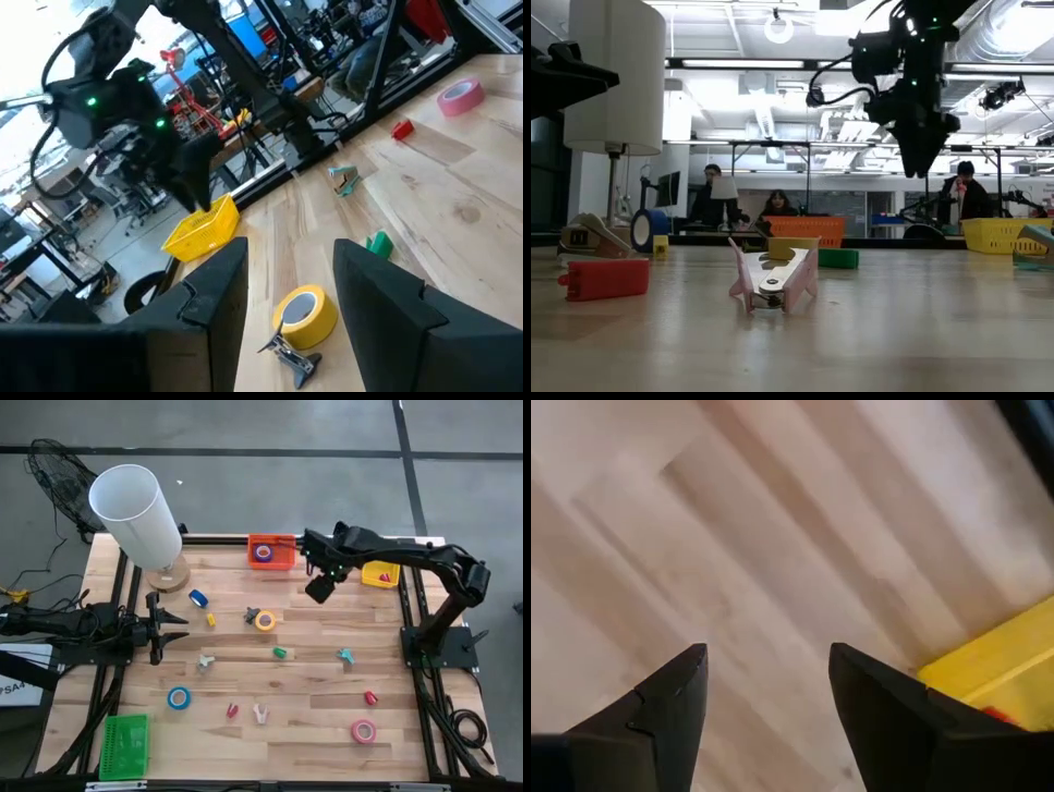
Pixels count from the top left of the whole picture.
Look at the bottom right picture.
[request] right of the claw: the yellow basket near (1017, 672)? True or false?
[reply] True
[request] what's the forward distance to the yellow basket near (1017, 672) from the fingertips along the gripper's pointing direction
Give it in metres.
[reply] 0.072 metres in the pointing direction.
